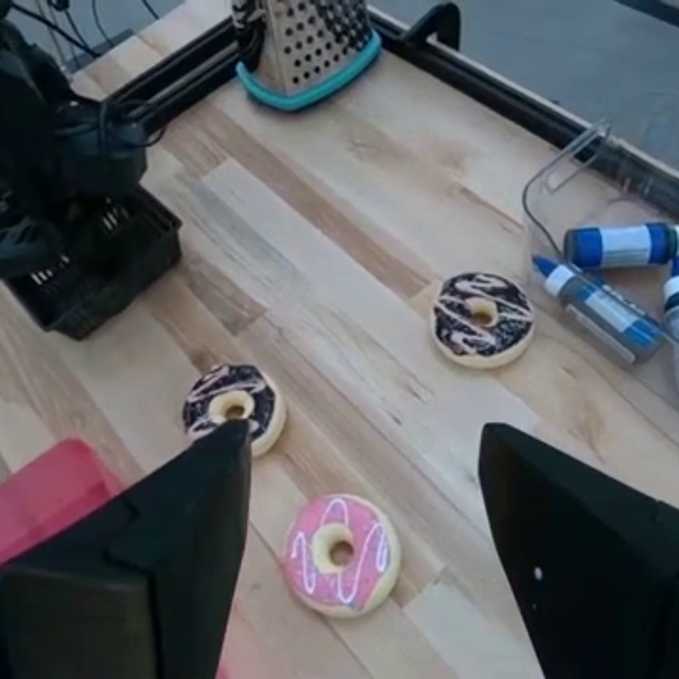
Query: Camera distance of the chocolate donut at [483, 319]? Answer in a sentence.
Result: The chocolate donut at [483, 319] sits 499 millimeters from the camera.
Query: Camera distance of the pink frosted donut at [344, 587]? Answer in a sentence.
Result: The pink frosted donut at [344, 587] sits 409 millimeters from the camera.
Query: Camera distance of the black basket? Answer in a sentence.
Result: The black basket sits 550 millimeters from the camera.
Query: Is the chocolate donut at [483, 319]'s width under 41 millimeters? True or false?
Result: False
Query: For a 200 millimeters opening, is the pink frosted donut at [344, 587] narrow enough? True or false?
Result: True
